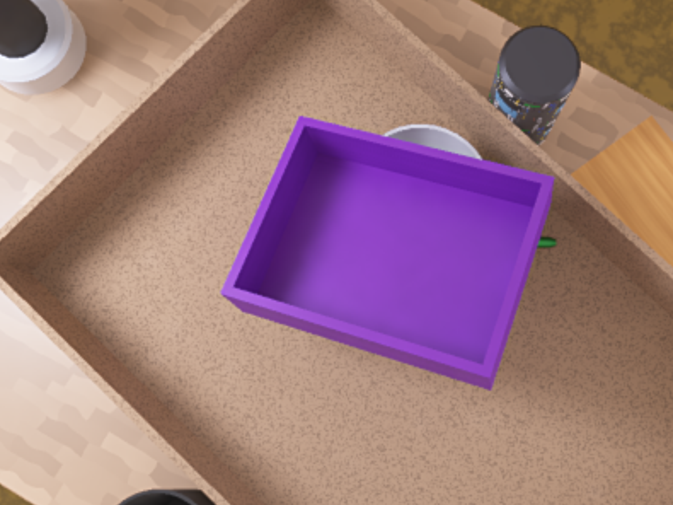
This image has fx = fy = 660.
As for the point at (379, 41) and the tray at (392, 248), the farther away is the point at (379, 41).
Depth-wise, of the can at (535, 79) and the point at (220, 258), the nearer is the can at (535, 79).
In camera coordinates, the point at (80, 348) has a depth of 588 mm.
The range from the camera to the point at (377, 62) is 672 mm.
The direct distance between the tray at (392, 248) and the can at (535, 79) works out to 177 mm.
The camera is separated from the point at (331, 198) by 592 mm.
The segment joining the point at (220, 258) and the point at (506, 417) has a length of 308 mm.
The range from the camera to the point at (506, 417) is 590 mm.
